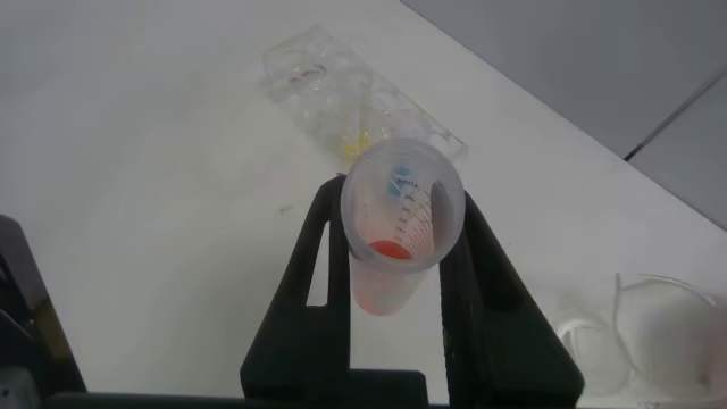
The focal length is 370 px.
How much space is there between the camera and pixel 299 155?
17.30 inches

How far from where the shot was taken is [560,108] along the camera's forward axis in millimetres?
452

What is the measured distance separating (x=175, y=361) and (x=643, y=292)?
44.5 centimetres

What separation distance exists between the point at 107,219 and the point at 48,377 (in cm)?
16.1

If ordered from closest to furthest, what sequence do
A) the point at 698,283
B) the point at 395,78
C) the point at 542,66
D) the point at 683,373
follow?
the point at 683,373 < the point at 698,283 < the point at 542,66 < the point at 395,78

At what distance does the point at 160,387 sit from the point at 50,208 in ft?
0.842

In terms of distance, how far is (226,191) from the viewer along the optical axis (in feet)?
1.391

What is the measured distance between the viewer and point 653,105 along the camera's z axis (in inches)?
14.35

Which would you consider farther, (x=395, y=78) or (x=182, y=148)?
(x=395, y=78)

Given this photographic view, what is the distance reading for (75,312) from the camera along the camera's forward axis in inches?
14.10

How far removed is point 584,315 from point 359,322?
0.211 meters

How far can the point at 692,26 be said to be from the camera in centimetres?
30.6

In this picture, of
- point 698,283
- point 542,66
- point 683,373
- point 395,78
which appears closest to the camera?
point 683,373

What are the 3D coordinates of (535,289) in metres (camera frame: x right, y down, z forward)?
(0.170, 0.078, 0.357)

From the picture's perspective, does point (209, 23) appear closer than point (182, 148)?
No

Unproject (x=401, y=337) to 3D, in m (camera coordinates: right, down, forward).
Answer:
(0.037, 0.119, 0.337)

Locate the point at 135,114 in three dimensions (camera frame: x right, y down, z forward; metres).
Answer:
(-0.304, -0.127, 0.493)

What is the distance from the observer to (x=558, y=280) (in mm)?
360

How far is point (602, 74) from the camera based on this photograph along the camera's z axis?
15.21 inches

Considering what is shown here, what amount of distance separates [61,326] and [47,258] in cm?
8.2

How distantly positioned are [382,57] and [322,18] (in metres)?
0.134

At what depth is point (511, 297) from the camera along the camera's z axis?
0.271 feet

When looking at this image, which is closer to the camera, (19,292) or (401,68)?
(19,292)
